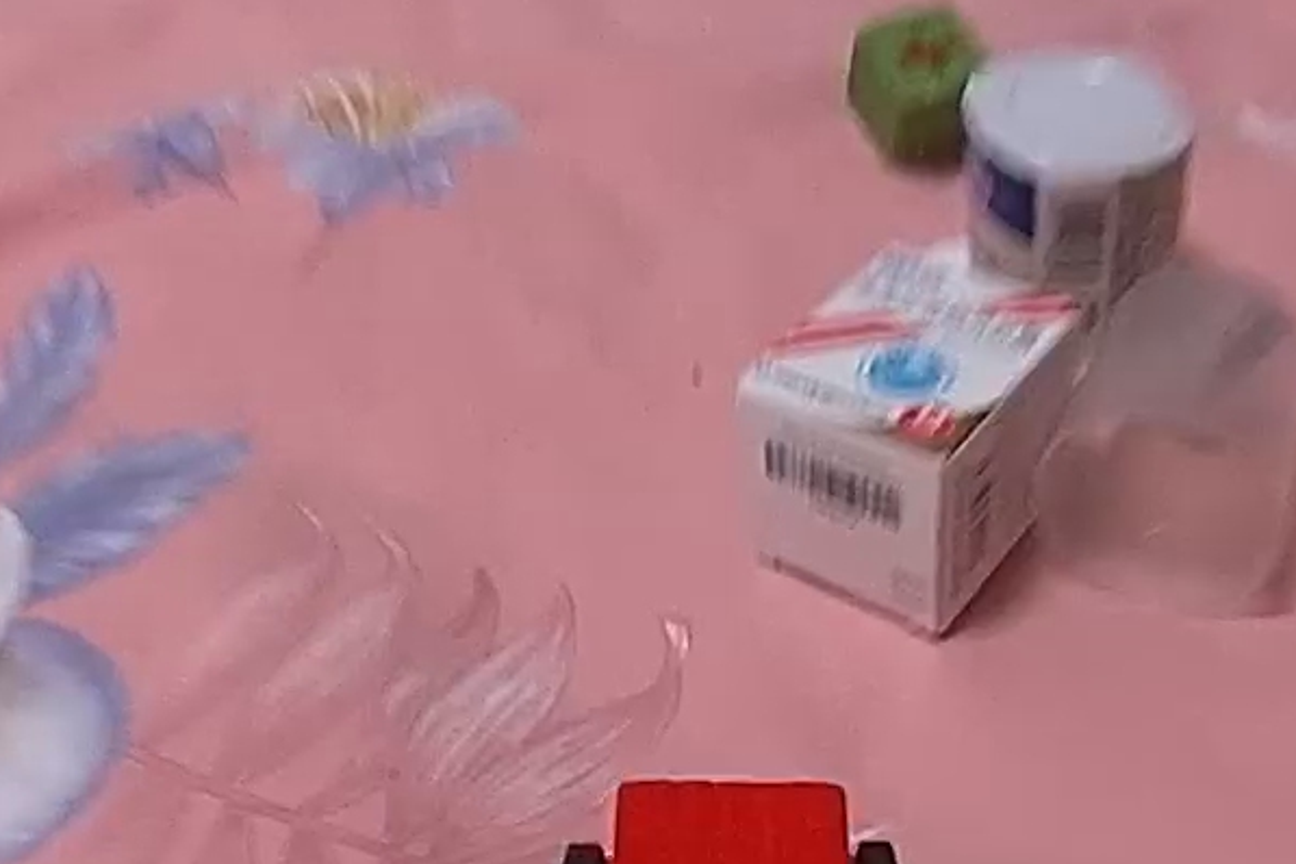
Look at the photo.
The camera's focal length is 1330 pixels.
Operator: The white carton at x=899, y=428 sits toward which compass direction, west or east, if this photo was taken with the camera level and looking north?
Robot: East
Operator: Would a gripper nudging the white carton at x=899, y=428 straight to the image's closest side edge push it left or right?
Robot: Right
